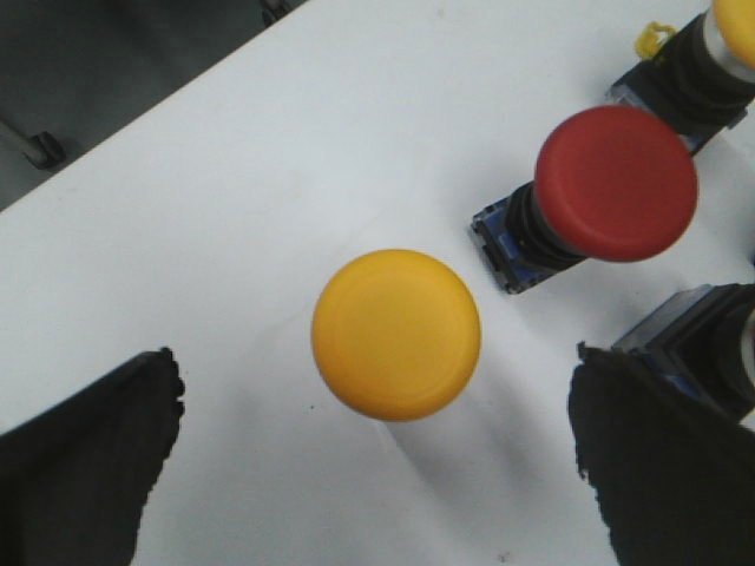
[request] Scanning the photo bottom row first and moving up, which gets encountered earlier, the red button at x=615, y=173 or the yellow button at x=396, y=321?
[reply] the yellow button
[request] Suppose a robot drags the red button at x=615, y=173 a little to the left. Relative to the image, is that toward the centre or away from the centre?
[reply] toward the centre
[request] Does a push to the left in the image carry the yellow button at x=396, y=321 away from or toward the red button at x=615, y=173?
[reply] away from
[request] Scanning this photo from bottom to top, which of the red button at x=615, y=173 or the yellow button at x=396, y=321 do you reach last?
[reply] the red button
